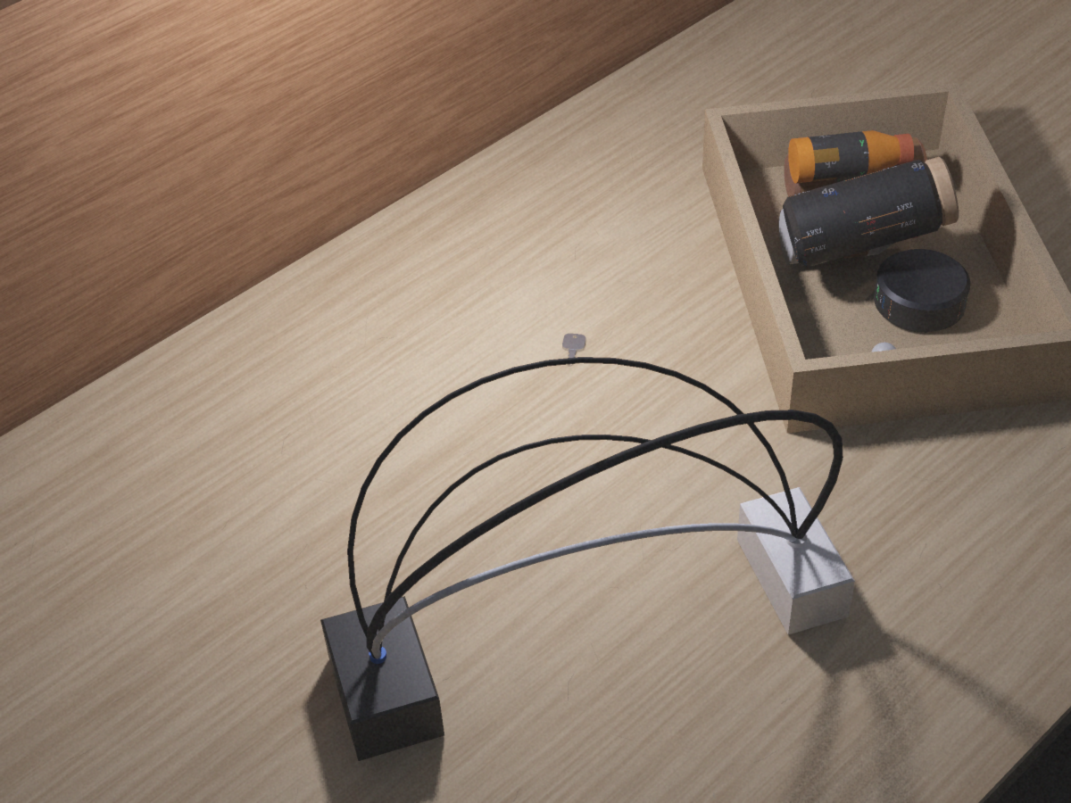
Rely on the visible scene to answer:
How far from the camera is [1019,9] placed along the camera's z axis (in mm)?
1848

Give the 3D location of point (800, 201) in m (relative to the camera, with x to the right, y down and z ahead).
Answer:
(0.240, -0.182, 1.454)

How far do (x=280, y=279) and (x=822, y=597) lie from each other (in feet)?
2.097

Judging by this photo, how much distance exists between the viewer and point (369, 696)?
1.164 metres

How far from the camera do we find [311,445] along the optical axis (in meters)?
1.412

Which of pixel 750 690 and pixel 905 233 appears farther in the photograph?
pixel 905 233

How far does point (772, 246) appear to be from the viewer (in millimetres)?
1569

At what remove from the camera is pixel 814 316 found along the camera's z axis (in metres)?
1.498

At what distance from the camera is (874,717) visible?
1196 millimetres

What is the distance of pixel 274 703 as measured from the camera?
4.020 ft

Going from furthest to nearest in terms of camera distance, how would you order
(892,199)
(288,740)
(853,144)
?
(853,144) → (892,199) → (288,740)

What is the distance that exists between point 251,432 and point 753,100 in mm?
684

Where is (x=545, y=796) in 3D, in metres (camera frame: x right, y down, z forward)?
(0.007, 0.286, 1.161)

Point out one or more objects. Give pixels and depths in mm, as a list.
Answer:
- key (573, 343): 1484 mm
- jar (870, 211): 1437 mm

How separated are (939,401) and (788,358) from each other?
0.146 m

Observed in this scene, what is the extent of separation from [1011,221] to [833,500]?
344mm

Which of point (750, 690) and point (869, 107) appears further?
point (869, 107)

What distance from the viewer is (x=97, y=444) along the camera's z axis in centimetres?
142.2
